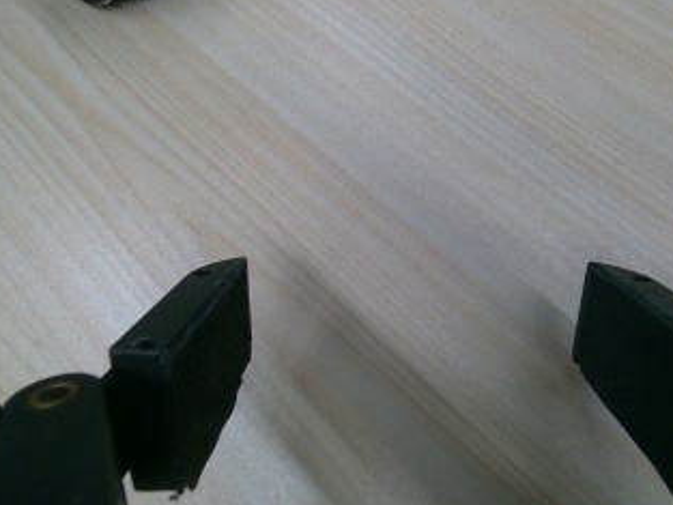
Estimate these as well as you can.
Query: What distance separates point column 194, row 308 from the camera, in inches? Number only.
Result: 2.9
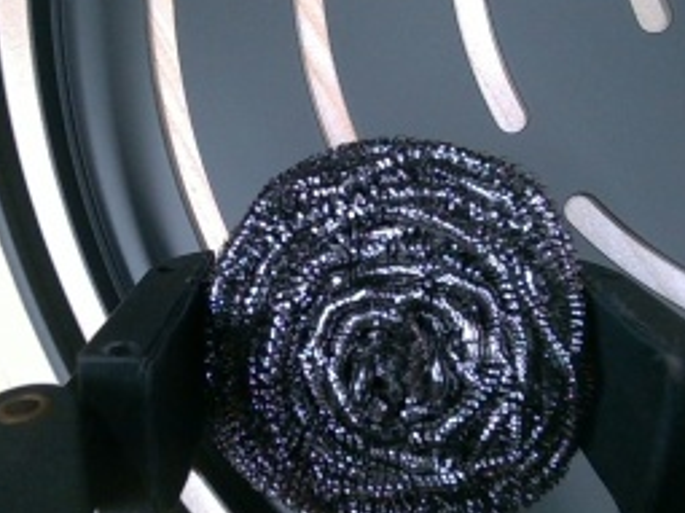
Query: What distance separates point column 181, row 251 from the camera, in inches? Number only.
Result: 6.1
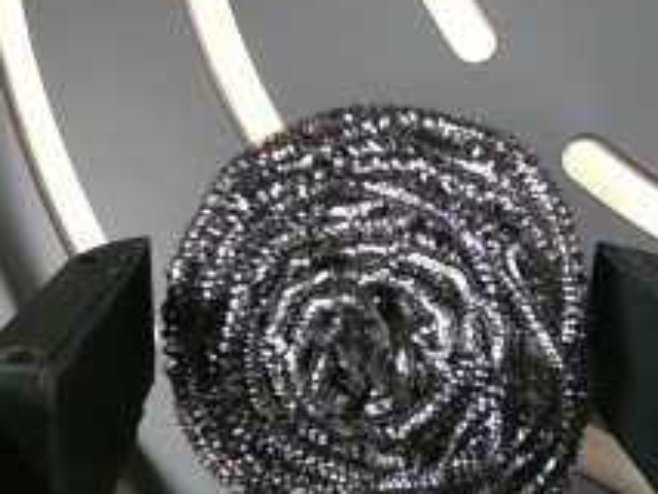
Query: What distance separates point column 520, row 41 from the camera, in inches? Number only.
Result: 4.7
